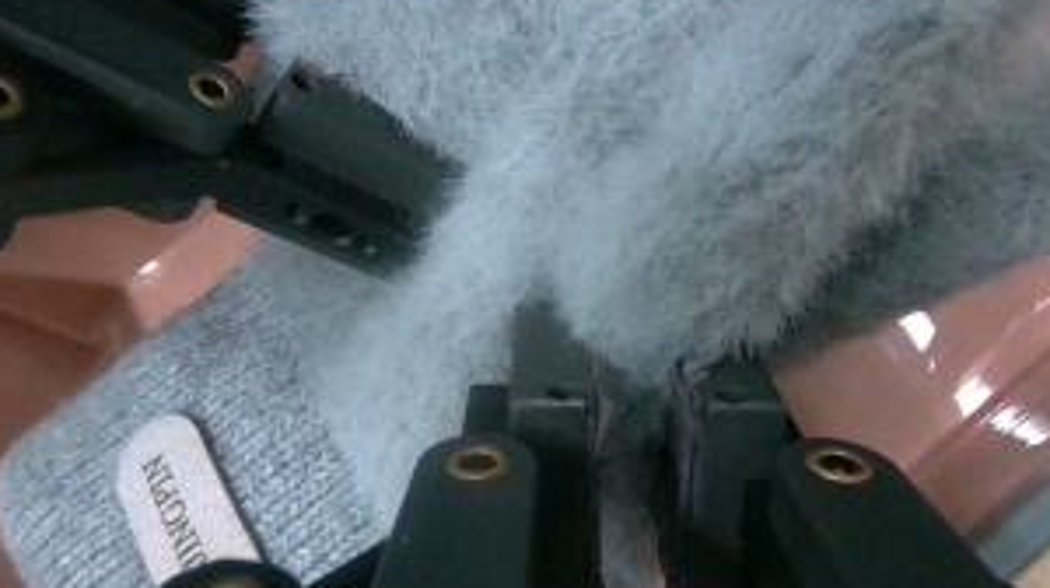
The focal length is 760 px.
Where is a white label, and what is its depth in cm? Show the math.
Location: (173, 498)
Endpoints: (129, 519), (223, 481)
Span in the image = sqrt((223 - 129)^2 + (519 - 481)^2) = 101 px
Physical span ≈ 1.4 cm
Distance from the camera = focal length * physical span / span in the image = 760 * 1.4 / 101 = 10.5 cm
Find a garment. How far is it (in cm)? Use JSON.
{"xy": [708, 103], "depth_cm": 8.0}
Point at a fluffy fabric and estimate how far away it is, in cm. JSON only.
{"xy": [631, 484], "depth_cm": 9.0}
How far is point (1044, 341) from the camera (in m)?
0.160
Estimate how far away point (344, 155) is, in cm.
9.4
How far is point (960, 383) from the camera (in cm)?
16.0
